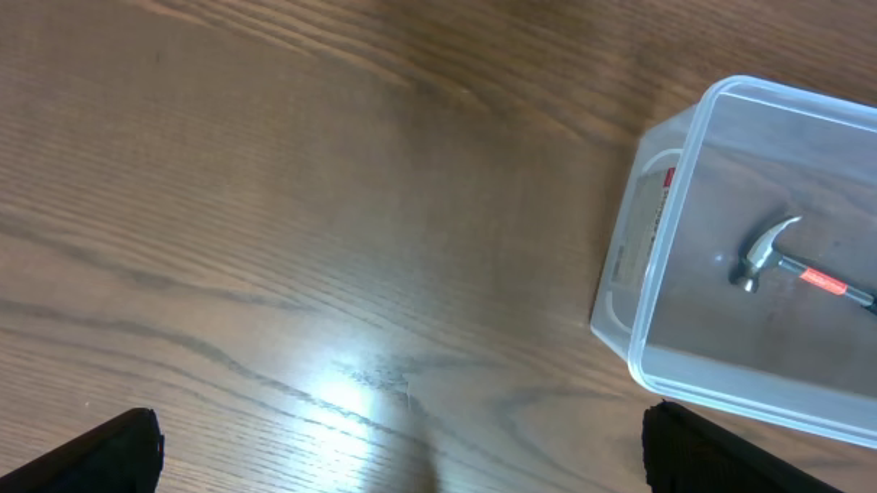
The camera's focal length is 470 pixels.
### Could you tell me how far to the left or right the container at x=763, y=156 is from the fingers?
Right: 26.5 centimetres

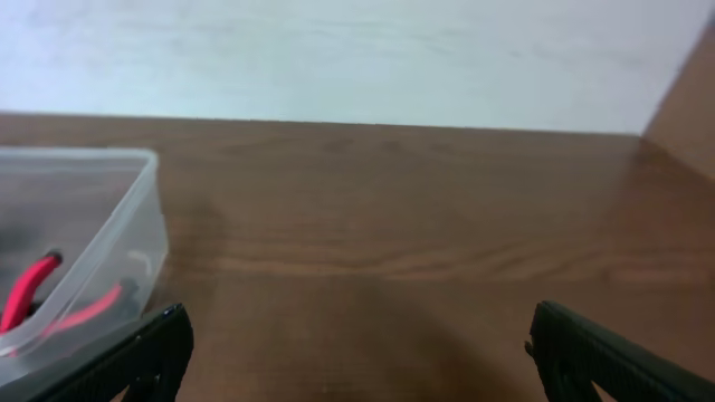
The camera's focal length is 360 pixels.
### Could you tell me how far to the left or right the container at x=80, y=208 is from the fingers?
Left: 24.8 centimetres

